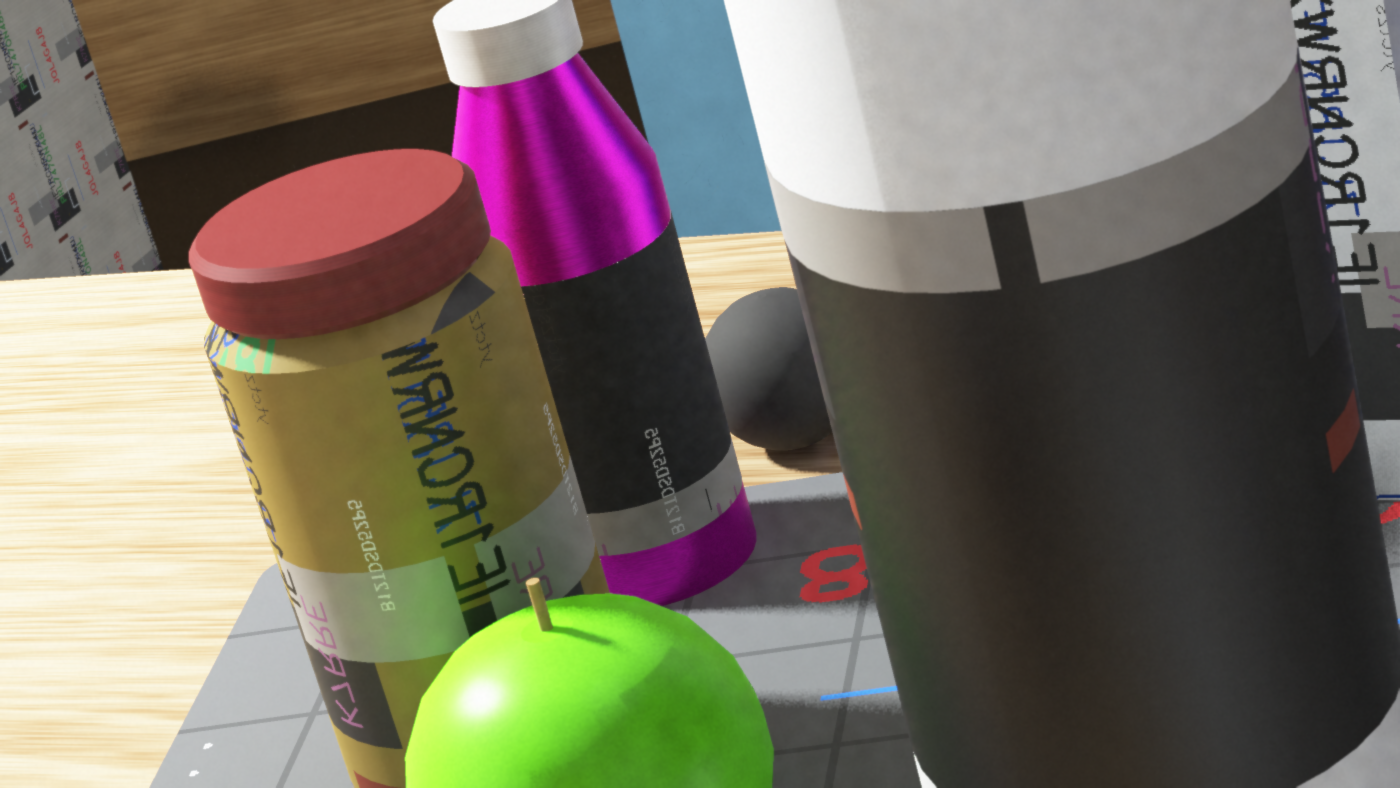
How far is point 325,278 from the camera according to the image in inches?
23.65

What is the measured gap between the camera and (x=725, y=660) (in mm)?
600

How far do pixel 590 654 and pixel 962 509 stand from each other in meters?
0.098

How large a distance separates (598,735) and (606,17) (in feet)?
11.375

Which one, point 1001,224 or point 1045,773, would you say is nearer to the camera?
point 1001,224

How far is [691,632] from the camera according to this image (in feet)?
1.970

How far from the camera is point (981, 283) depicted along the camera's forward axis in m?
0.493

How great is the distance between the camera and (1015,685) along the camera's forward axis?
527mm

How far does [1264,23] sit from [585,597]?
0.183 metres

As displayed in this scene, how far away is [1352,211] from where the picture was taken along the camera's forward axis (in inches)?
26.07

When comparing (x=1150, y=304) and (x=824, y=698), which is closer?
(x=1150, y=304)

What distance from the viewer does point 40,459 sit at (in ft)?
2.952

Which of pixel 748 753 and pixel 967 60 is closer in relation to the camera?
pixel 967 60

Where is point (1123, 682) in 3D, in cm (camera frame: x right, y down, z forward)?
(6.9, 4.7, 52.0)

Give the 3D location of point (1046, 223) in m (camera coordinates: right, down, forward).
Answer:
(0.052, -0.026, 0.486)

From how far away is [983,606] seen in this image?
1.715 feet

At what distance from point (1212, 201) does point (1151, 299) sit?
0.018 metres
